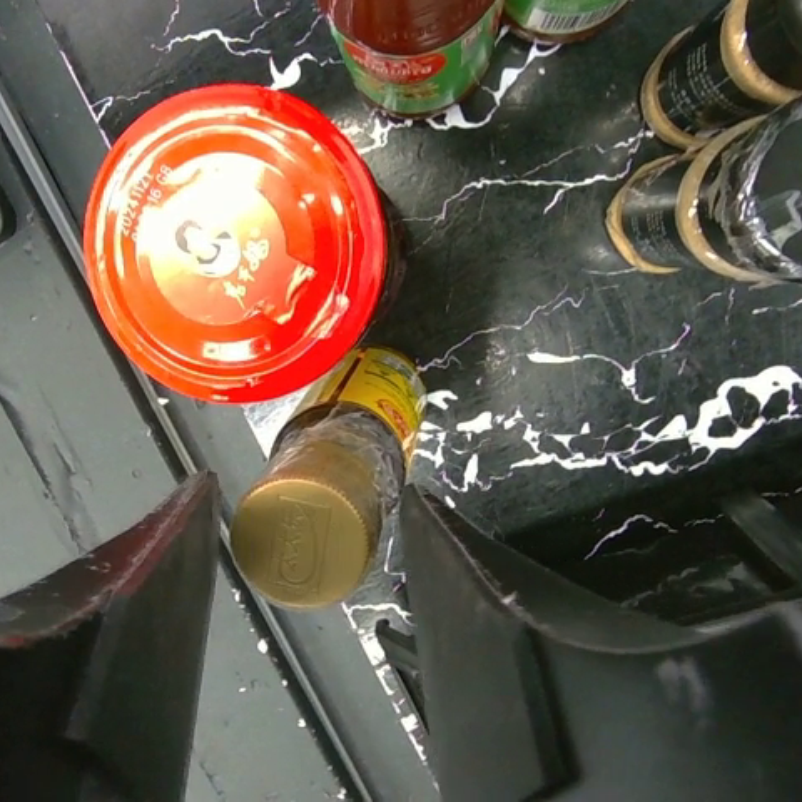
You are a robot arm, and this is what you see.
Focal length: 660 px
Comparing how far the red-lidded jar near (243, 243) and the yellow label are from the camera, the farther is the yellow label.
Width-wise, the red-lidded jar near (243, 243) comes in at 65 mm.
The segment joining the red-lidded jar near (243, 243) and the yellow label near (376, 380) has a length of 85 mm.
